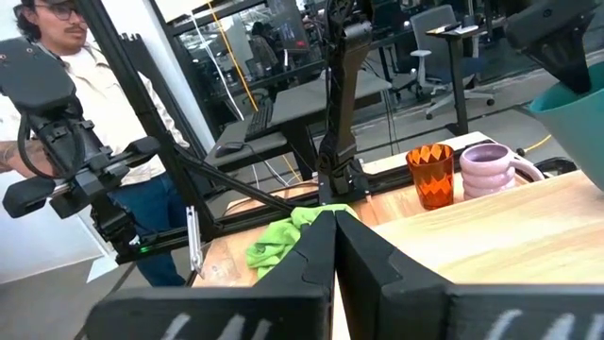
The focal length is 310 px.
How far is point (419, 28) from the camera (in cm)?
324.4
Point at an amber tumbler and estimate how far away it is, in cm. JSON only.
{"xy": [428, 157], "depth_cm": 64.2}
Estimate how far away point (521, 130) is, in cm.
260.9
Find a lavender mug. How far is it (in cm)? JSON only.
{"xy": [489, 161], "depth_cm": 52.4}
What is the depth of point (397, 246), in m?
0.354
